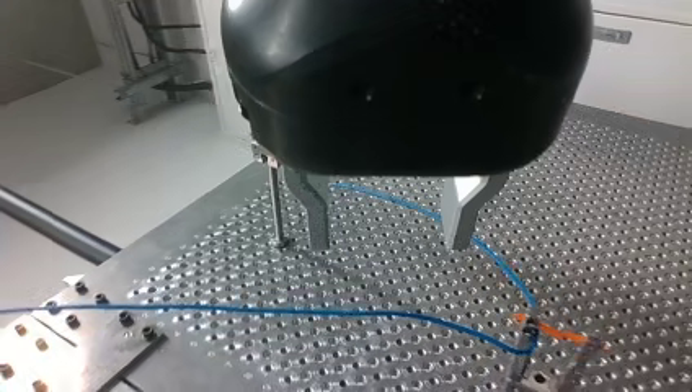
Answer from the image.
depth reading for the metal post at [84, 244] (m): 0.577
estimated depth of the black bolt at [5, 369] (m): 0.405
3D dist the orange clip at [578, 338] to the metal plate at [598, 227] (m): 0.173
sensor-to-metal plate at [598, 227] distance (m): 0.557
